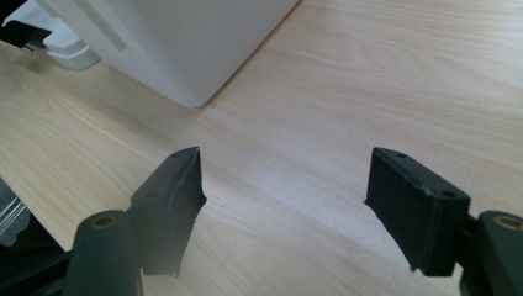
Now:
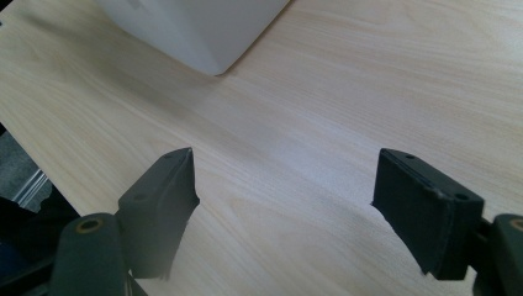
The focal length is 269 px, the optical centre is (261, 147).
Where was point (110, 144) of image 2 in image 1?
[92, 173]
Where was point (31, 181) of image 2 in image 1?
[3, 214]
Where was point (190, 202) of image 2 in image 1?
on the gripper
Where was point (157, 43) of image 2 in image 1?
[141, 78]
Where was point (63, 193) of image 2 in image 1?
[42, 222]
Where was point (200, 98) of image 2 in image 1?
[181, 128]
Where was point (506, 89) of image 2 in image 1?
[447, 118]
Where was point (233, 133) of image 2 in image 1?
[211, 161]
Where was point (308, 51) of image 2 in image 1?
[280, 85]
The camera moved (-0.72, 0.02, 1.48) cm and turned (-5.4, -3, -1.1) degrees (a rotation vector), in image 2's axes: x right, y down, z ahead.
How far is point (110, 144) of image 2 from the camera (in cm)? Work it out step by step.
Same point in image 1: (92, 173)
Lens distortion: small
Corrected for the turn = (92, 173) rotated by (5.4, 3, 1.1) degrees = (111, 144)
Shift in x = 111 - 110 = 1 px, too small to triangulate
Depth by eye ≈ 20.8 cm
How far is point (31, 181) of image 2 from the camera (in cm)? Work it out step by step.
Same point in image 1: (3, 214)
Lens distortion: small
Corrected for the turn = (3, 214) rotated by (5.4, 3, 1.1) degrees = (32, 181)
Shift in x = 32 - 31 = 1 px, too small to triangulate
Depth by eye ≈ 62.1 cm
